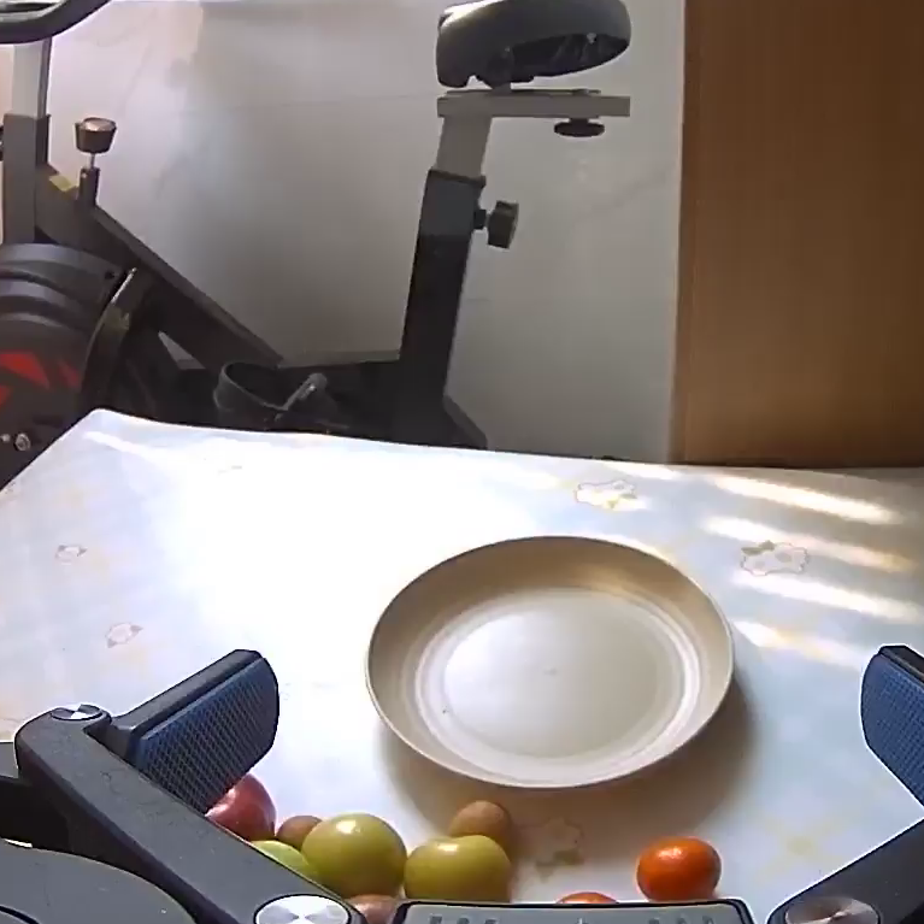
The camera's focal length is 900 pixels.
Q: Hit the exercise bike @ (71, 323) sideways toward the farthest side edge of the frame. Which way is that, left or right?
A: Right.
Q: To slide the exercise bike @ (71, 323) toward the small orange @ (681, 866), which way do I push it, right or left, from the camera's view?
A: Right.
